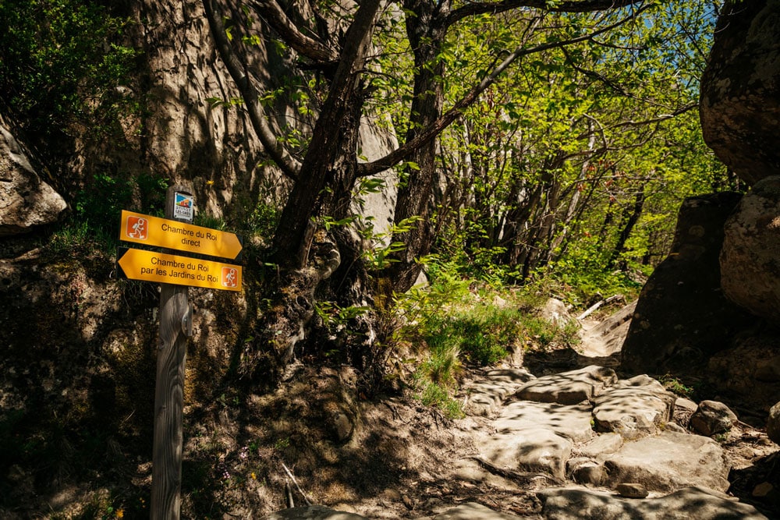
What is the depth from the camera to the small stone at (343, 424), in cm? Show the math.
Edges: (342, 411), (342, 442)
True size across the line of sight ≈ 31.9 cm
Size in the image = 442 − 411 = 31 px
Focal length ≈ 440 px
Depth = focal length × true size / size in the image = 440 × 31.9 / 31 = 452.8 cm
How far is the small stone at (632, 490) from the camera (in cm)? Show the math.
Edges: (616, 490), (648, 491)
True size across the line of sight ≈ 27.5 cm
Size in the image = √((648 − 616)² + (491 − 490)²) = 32 px
Depth = focal length × true size / size in the image = 440 × 27.5 / 32 = 378.1 cm
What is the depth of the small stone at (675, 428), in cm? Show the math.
Edges: (664, 428), (686, 431)
True size across the line of sight ≈ 26.4 cm
Size in the image = √((686 − 664)² + (431 − 428)²) = 22 px
Depth = focal length × true size / size in the image = 440 × 26.4 / 22 = 528.0 cm
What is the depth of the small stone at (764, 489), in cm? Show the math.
Edges: (751, 493), (774, 487)
True size across the line of sight ≈ 20.7 cm
Size in the image = √((774 − 751)² + (493 − 487)²) = 24 px
Depth = focal length × true size / size in the image = 440 × 20.7 / 24 = 379.5 cm
